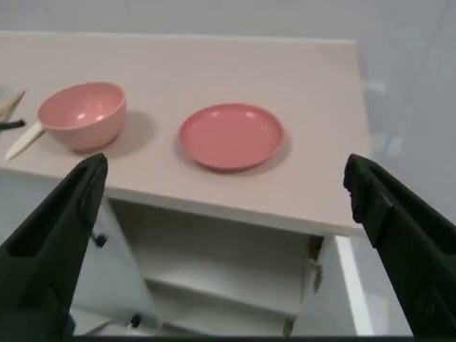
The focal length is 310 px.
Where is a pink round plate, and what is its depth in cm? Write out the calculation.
Position in the image: (232, 133)
Endpoints: (179, 137), (283, 137)
Size in pixels = 283 - 179 = 104 px
Physical size ≈ 16.5 cm
Depth = focal length · physical size / size in pixels = 310 · 16.5 / 104 = 49.2 cm
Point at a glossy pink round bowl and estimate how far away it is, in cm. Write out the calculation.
Position in the image: (82, 112)
Endpoints: (40, 122), (125, 111)
Size in pixels = √((125 - 40)² + (122 - 111)²) = 86 px
Physical size ≈ 14.2 cm
Depth = focal length · physical size / size in pixels = 310 · 14.2 / 86 = 51.2 cm
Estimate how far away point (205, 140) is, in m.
0.516
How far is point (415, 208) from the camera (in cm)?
9.1
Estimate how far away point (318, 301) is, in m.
0.473
